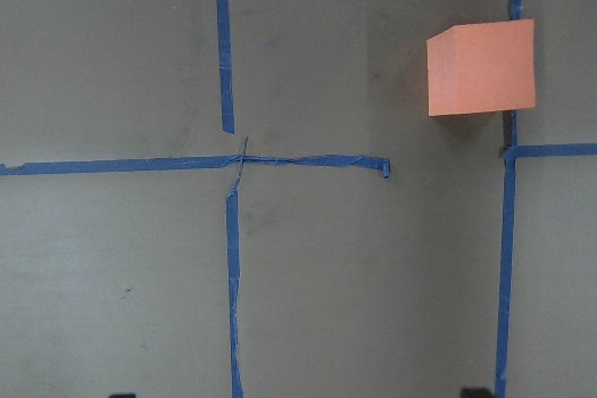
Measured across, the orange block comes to 3.0 inches.
